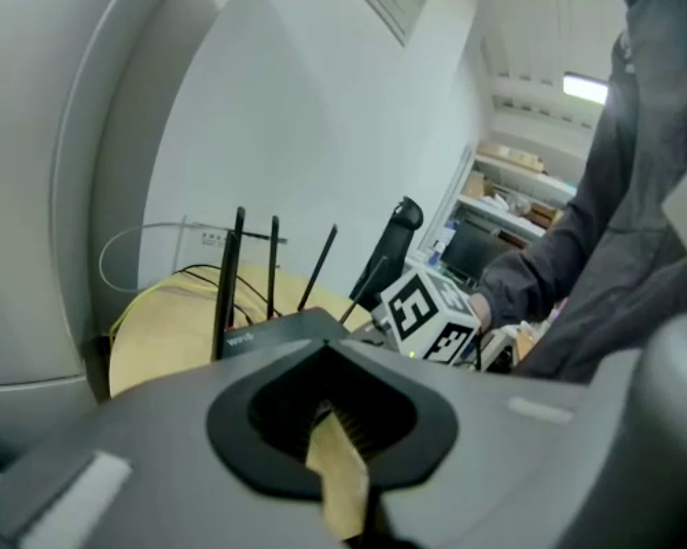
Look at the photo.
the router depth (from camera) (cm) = 31.3
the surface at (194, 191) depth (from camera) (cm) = 36.7
